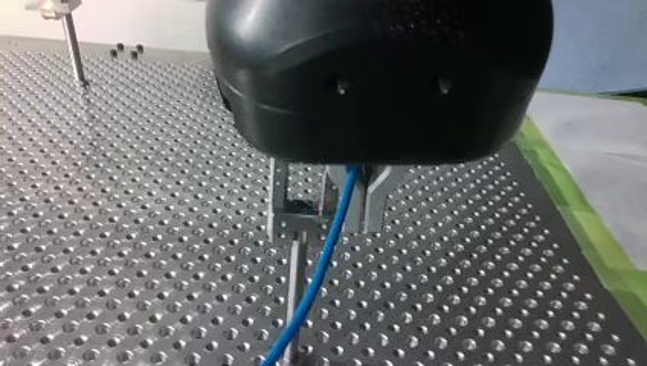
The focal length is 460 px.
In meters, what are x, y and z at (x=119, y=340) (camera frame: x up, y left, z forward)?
(-0.090, 0.131, 0.292)

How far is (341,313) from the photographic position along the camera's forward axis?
0.326m

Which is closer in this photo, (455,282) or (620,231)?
(455,282)

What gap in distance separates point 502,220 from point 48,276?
381mm

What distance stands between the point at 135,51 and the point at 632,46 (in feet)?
2.666

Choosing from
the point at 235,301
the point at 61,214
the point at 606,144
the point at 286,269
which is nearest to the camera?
the point at 235,301

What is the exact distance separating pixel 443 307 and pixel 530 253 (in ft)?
0.373

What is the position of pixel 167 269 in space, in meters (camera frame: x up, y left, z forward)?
(-0.053, 0.120, 0.345)

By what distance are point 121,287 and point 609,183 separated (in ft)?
1.687

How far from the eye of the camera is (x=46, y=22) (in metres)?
0.714

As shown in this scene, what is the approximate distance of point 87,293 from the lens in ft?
1.047

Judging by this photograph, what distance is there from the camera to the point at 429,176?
1.620 ft

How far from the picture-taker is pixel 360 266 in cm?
37.0

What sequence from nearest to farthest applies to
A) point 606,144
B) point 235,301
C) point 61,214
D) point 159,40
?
point 235,301 < point 61,214 < point 606,144 < point 159,40

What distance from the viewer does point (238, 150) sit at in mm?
500

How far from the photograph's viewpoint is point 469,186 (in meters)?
0.487

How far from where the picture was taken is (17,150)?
1.494 ft

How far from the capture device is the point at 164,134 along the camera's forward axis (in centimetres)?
50.9

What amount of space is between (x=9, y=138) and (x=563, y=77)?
2.702 ft

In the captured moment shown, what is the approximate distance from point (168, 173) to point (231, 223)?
0.100 m

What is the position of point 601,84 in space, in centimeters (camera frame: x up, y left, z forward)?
(19.6, -47.4, 80.7)

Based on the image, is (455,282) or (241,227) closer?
(455,282)

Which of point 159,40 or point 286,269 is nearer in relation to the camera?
point 286,269
